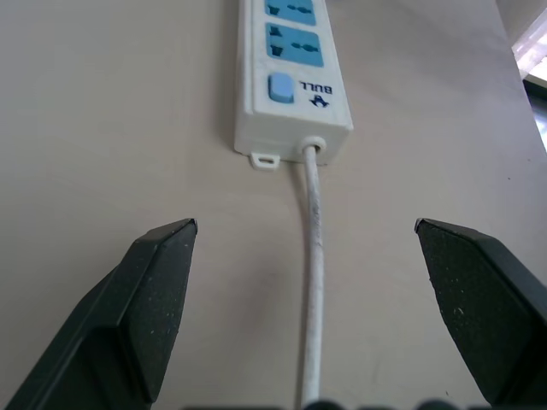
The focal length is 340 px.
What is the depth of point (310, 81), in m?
0.179
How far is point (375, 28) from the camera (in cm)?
29.8
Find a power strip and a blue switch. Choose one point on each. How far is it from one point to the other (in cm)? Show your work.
Power strip: pixel (293, 107), depth ≈ 16.6 cm
Blue switch: pixel (279, 81), depth ≈ 16.9 cm
Gap across the image ≈ 1.5 cm
Depth gap = 16.9 − 16.6 = 0.3 cm
Total distance = √(gap across the image² + depth gap²) = √(1.5² + 0.3²) = 1.5 cm
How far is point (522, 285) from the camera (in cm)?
6.4
